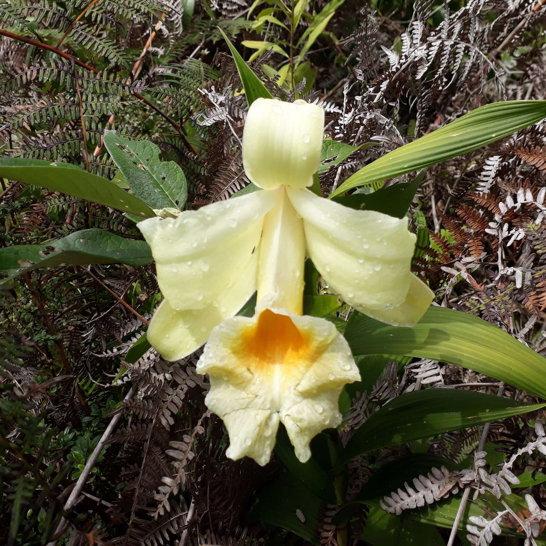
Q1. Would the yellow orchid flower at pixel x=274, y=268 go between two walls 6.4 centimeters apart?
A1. nope

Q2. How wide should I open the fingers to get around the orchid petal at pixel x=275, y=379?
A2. 6.7 centimeters

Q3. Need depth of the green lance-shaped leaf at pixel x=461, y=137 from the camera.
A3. 27.3 centimeters

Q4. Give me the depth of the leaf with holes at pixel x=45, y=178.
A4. 26.8 centimeters

